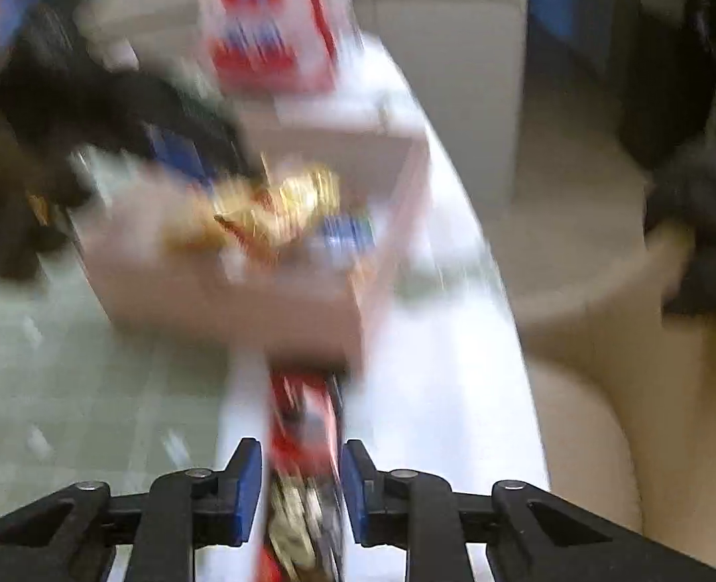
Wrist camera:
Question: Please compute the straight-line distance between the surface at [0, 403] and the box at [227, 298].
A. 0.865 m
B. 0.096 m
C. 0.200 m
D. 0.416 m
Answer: C. 0.200 m

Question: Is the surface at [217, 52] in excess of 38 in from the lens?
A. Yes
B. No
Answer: B. No

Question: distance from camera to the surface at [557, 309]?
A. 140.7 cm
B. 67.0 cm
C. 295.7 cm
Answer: B. 67.0 cm

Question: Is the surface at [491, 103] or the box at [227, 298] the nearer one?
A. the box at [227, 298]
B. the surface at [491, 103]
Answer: A. the box at [227, 298]

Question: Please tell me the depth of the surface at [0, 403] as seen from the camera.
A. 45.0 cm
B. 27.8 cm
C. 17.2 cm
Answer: B. 27.8 cm

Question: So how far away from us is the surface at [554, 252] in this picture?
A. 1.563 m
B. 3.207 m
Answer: A. 1.563 m

